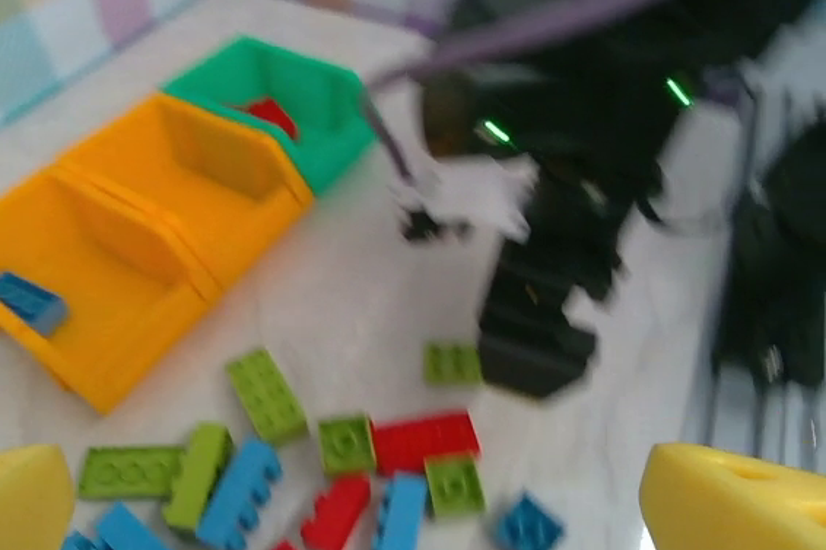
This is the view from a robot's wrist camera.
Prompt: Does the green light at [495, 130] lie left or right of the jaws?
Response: Right.

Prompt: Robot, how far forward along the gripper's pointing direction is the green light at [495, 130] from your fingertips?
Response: 161 mm.

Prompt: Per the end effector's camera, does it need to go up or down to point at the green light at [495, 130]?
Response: Up.

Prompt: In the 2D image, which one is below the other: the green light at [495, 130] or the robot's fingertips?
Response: The robot's fingertips.

